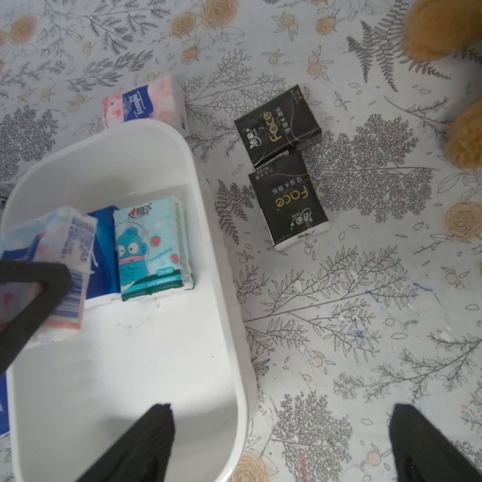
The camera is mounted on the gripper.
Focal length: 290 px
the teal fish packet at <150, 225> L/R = left
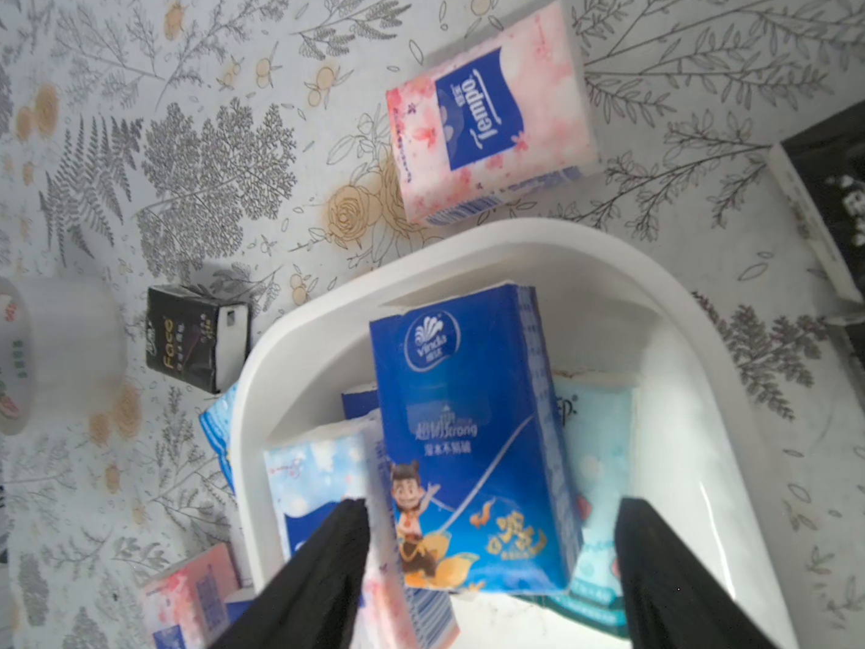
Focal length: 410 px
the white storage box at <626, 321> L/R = right
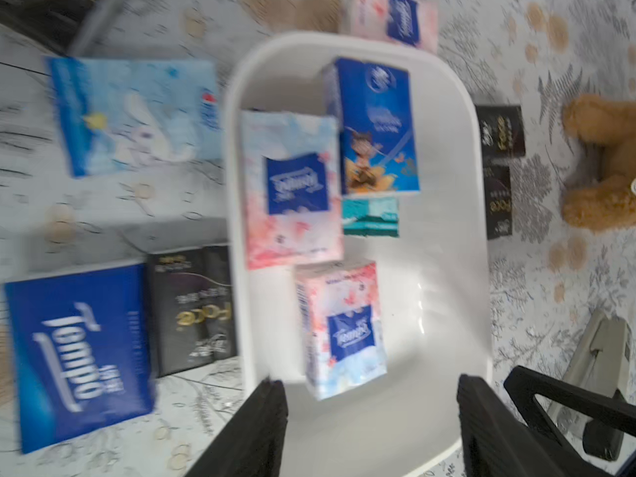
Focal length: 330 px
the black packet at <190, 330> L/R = left
